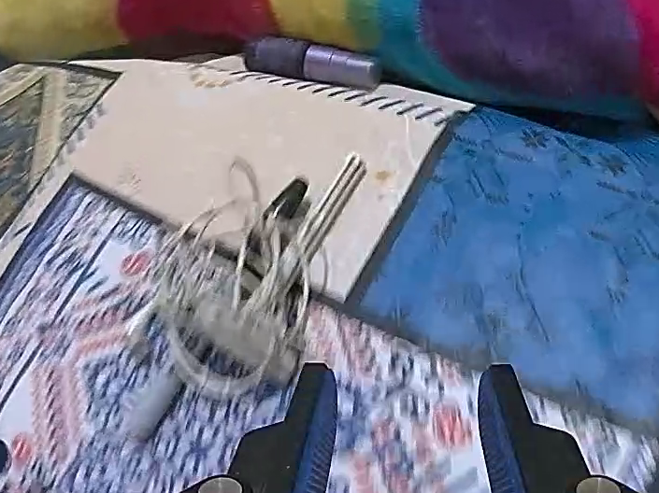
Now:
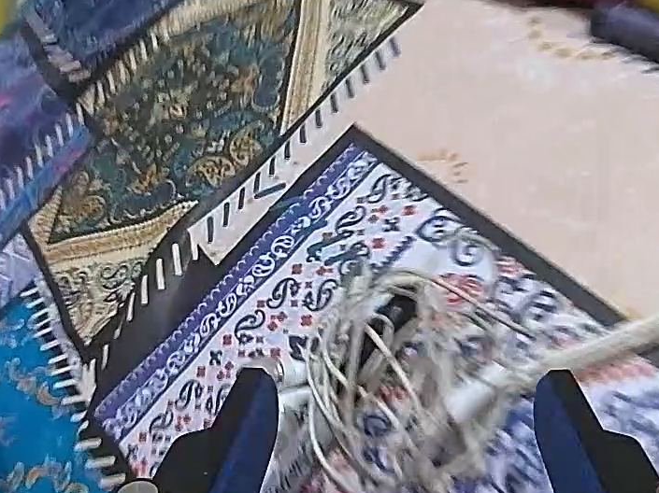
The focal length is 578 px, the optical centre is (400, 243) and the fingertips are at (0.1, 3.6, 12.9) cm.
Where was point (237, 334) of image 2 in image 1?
[6, 333]
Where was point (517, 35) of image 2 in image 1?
[182, 79]
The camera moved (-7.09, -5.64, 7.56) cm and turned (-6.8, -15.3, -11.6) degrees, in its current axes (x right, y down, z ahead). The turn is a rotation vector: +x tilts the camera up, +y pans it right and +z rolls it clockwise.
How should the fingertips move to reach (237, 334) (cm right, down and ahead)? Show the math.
In image 1: (6, 333)
Lens distortion: large, but it has little effect on this depth
Corrected for the turn = (6, 333) rotated by (6.8, 15.3, 11.6) degrees = (200, 201)
Disparity in y = 201 - 334 = -133 px
Pixels from centre = 201 - 243 = -42 px
Depth = (focal length * move down - pixels from centre * move ahead) / disparity = (578 * (-5.64) - (-42) * 7.56) / (-133) = (-3259.92 - (-317.52)) / (-133) = -2942.4 / (-133) = 22.1 cm
Right of the camera: about -6.4 cm
Down from the camera: about 3.6 cm
From the fingertips = (right, down, depth) - fingertips = (-6.4, 3.6, 22.1) - (0.1, 3.6, 12.9) = (-6.5, 0.0, 9.2) cm
Between the fingers? no
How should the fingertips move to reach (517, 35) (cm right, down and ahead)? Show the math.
In image 1: (182, 79)
Lens distortion: too large to triangulate
Depth: about 24.6 cm
Right of the camera: about 5.3 cm
Down from the camera: about -9.4 cm
From the fingertips = (right, down, depth) - fingertips = (5.3, -9.4, 24.6) - (0.1, 3.6, 12.9) = (5.2, -13.0, 11.7) cm
Between the fingers? no
